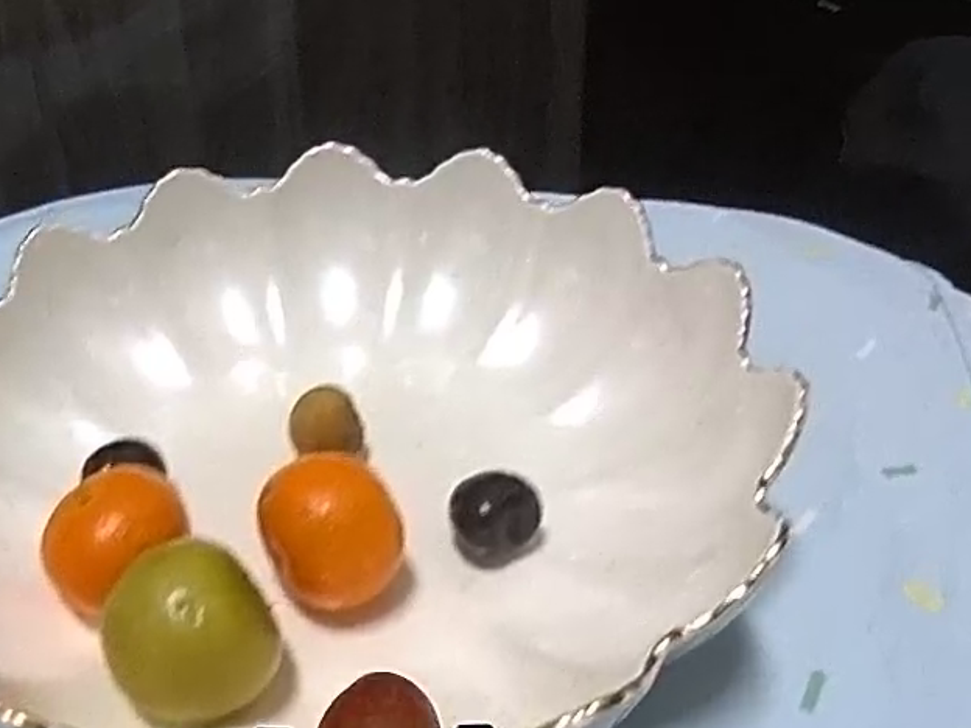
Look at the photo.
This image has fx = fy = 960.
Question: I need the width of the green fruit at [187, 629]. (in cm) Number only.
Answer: 4.4

